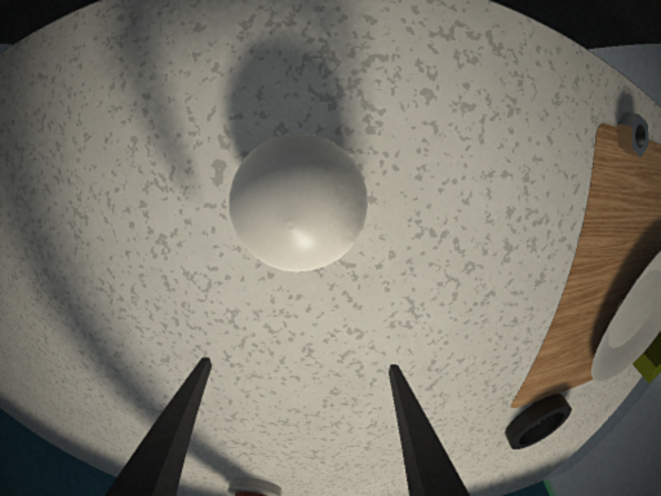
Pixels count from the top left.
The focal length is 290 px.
Q: Any idea how far the plate at (x=631, y=324) is from point (x=471, y=131), in centimeters?
A: approximately 37.0 cm
Q: Going by depth from the camera, is the plate at (x=631, y=324) the nearer one relative to the nut at (x=628, y=134)?
A: no
Q: How far are the nut at (x=628, y=134) and the ball at (x=298, y=202) from each other, in centimeters?
A: approximately 26.2 cm
